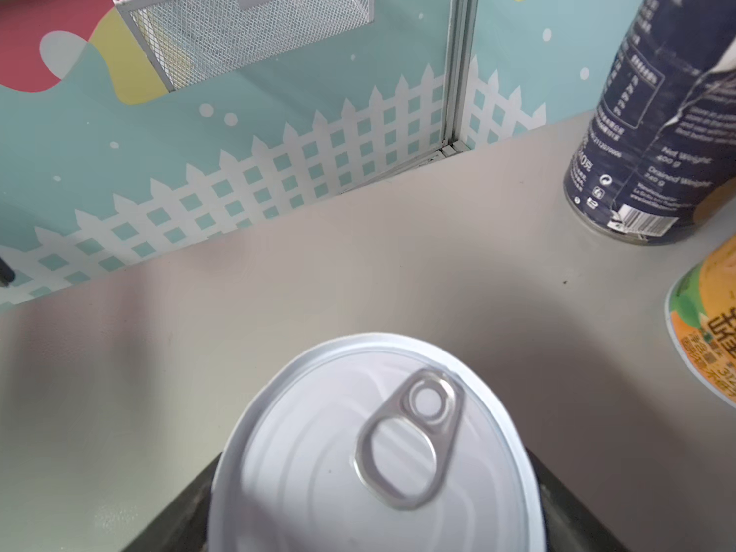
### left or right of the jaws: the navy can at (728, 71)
That's right.

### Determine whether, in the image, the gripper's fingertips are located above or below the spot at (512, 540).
In the image, the gripper's fingertips are above the spot at (512, 540).

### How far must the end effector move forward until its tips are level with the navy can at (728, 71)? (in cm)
Around 6 centimetres forward.

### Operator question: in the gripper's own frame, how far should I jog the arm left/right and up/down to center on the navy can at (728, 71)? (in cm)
The gripper should go 12 centimetres right and 10 centimetres up.

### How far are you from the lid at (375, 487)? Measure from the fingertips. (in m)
About 0.02 metres.

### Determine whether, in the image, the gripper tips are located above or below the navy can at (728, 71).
The gripper tips appear below the navy can at (728, 71) in the image.

